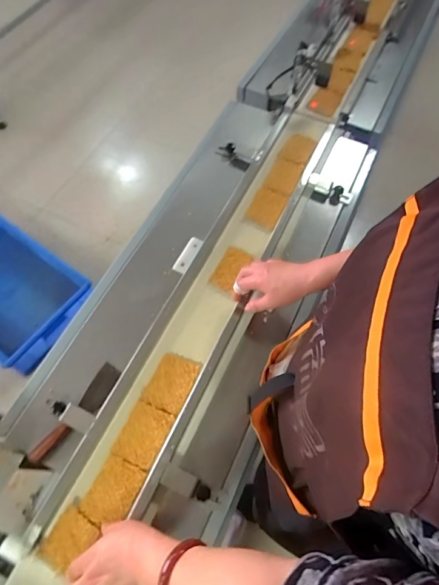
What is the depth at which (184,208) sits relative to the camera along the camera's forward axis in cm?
83.6

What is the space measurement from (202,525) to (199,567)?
21.4 centimetres

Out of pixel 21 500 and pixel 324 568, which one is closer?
pixel 324 568

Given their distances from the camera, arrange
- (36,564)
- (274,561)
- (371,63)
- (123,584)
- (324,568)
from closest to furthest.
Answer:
(324,568) < (274,561) < (123,584) < (36,564) < (371,63)

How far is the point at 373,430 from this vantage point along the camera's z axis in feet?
0.746

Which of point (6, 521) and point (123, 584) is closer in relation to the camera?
point (123, 584)

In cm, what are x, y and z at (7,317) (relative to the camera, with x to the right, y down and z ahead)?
(-83.9, 9.9, 154.8)

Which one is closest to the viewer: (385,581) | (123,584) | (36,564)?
(385,581)

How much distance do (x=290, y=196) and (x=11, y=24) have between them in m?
2.107

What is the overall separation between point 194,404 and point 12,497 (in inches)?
12.09

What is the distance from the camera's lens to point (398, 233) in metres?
0.293

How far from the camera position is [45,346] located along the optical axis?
1.351 m

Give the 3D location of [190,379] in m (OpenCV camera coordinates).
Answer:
(-0.050, 0.147, 0.659)

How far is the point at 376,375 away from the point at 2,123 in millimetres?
2182

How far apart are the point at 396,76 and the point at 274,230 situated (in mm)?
655

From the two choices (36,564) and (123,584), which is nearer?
(123,584)

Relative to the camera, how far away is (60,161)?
2.073 meters

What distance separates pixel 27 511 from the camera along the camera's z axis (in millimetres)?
596

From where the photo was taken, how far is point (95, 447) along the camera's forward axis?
61.3 cm

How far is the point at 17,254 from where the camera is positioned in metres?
1.643

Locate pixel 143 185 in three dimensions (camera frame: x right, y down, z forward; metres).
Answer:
(-0.391, -0.552, 1.974)

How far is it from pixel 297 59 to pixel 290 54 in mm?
290

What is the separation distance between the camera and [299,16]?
1155 mm
